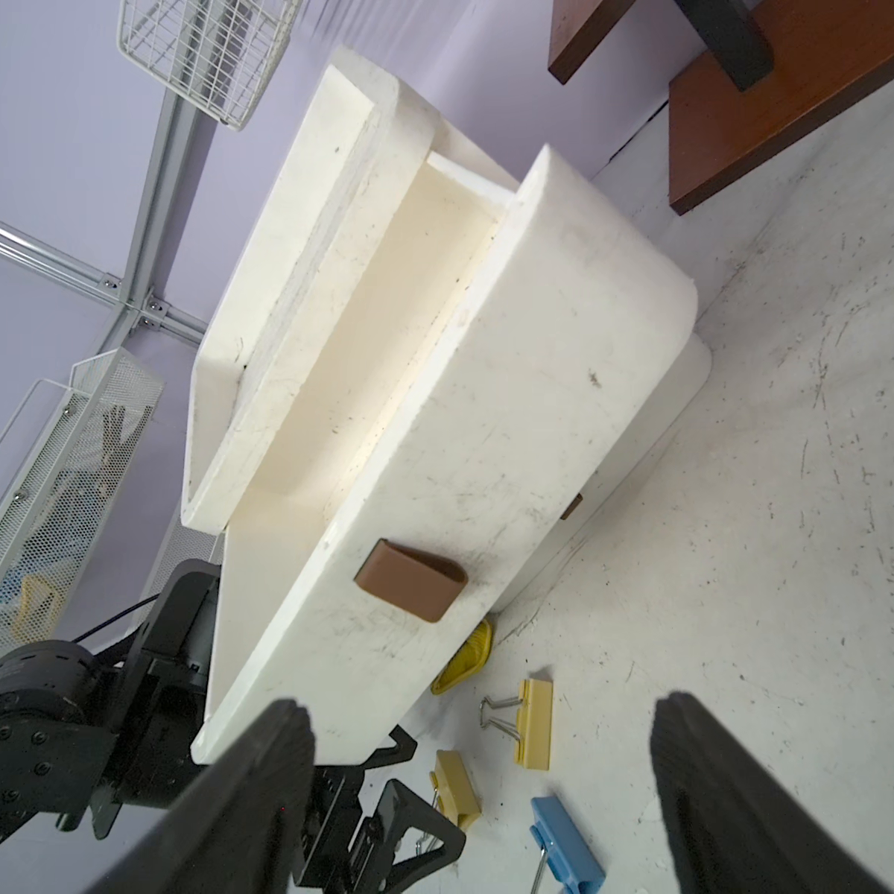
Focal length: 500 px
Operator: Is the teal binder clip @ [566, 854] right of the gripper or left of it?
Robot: Right.
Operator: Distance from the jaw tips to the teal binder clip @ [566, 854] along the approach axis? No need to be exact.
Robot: About 10 centimeters.
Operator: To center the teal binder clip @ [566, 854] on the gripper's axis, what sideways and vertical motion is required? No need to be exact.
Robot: Right by 5 centimeters; down by 25 centimeters.
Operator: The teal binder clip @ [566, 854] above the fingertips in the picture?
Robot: No.
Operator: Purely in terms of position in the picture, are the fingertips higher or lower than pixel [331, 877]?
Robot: Higher.
